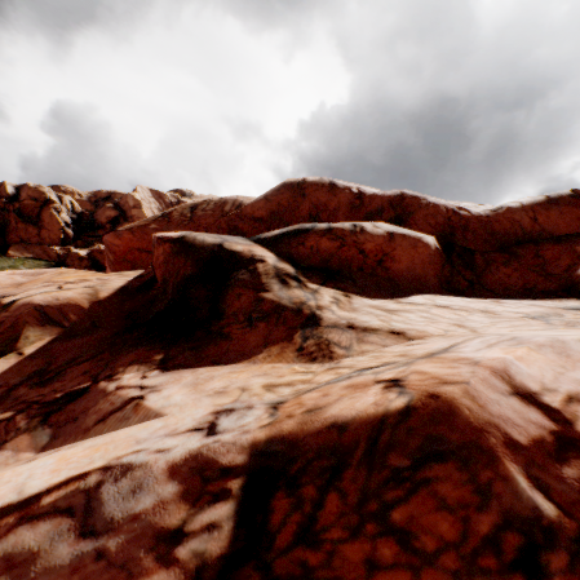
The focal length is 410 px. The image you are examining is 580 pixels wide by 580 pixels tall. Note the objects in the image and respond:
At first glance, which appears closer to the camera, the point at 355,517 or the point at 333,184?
the point at 355,517

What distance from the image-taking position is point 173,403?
8.27 m

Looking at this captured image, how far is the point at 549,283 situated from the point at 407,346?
30.2 ft

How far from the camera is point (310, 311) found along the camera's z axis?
1137 cm

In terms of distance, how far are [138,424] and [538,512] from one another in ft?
22.5

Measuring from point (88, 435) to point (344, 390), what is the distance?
6010 millimetres

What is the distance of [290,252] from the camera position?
15.5 m

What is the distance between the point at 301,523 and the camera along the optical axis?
4.49 m

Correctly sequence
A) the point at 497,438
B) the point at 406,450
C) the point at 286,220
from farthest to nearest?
the point at 286,220 > the point at 406,450 > the point at 497,438

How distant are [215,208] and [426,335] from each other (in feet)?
57.4

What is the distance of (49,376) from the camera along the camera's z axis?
1202 cm

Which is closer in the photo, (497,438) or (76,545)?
(497,438)

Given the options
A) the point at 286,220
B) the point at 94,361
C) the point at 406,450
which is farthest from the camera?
the point at 286,220

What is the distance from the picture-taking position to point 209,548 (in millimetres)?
4616

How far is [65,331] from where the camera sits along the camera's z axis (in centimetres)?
1426

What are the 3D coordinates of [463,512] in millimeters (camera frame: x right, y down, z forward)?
(1634, 2095, 3789)

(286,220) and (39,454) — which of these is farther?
(286,220)

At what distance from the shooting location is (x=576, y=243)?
51.8 ft

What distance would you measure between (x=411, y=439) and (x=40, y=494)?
4.71 m

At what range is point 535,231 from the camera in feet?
57.3

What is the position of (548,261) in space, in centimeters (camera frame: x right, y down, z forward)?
(983, -107, 1548)

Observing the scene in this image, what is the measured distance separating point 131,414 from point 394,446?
20.1 feet

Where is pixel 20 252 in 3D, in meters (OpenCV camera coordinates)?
(-39.37, -5.41, 61.71)
